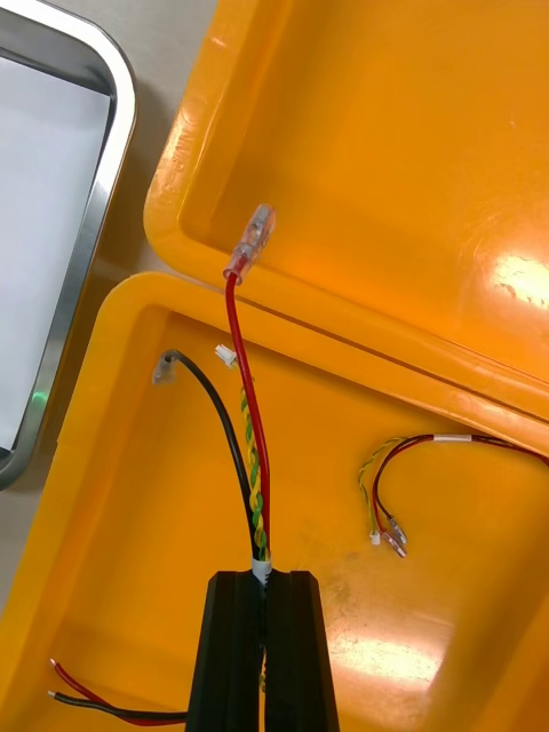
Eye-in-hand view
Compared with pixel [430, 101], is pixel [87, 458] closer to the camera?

yes

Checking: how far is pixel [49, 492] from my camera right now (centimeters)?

21.7 cm

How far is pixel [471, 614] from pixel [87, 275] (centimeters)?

32.9 cm

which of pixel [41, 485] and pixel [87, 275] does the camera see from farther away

pixel [41, 485]

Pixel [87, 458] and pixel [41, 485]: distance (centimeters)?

10.0 cm

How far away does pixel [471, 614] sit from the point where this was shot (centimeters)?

30.7 cm

